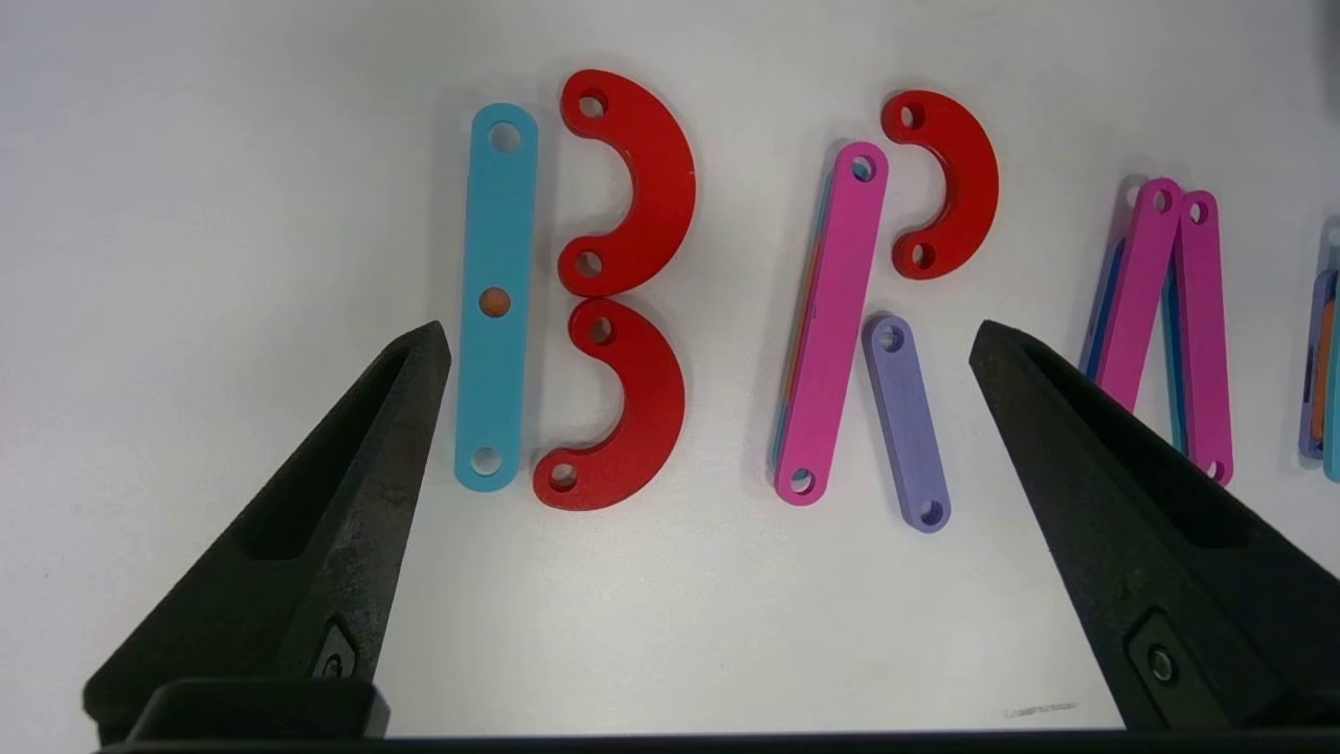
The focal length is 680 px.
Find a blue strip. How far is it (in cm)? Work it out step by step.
Pixel: (499, 190)
Edges: (485, 491), (505, 103)
Size in the image = √((505 - 485)² + (491 - 103)²) = 389 px
True size ≈ 12.0 cm
Depth = focal length × true size / size in the image = 680 × 12.0 / 389 = 21.0 cm
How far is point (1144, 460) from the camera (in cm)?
8.9
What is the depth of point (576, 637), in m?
0.239
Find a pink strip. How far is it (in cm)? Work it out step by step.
Pixel: (844, 254)
Edges: (797, 504), (865, 142)
Size in the image = √((865 - 797)² + (504 - 142)²) = 368 px
True size ≈ 13.1 cm
Depth = focal length × true size / size in the image = 680 × 13.1 / 368 = 24.2 cm
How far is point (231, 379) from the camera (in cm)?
20.5
